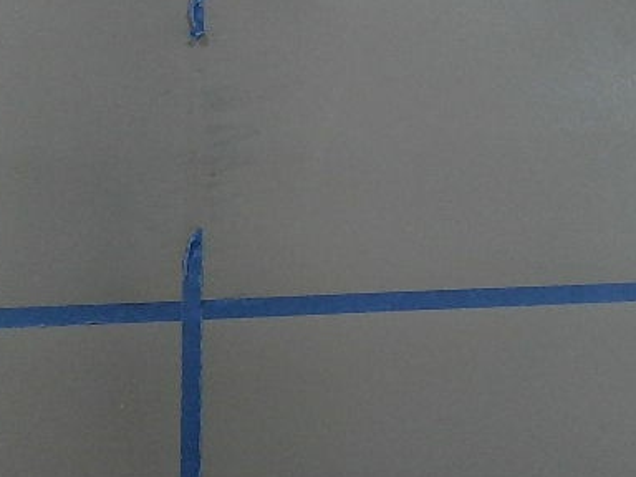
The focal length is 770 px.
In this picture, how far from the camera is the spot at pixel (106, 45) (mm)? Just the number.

426

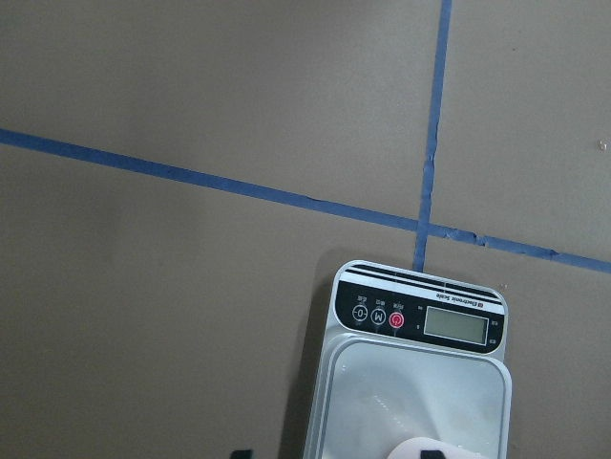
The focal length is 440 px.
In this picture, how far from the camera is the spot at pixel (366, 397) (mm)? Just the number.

308

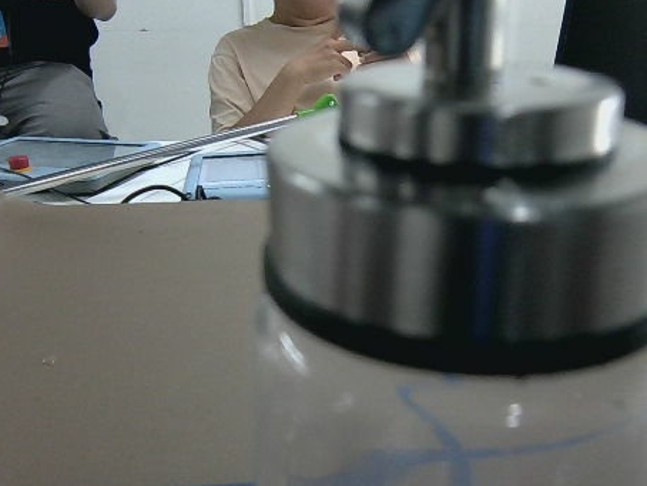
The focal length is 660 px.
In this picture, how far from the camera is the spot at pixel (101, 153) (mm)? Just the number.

1121

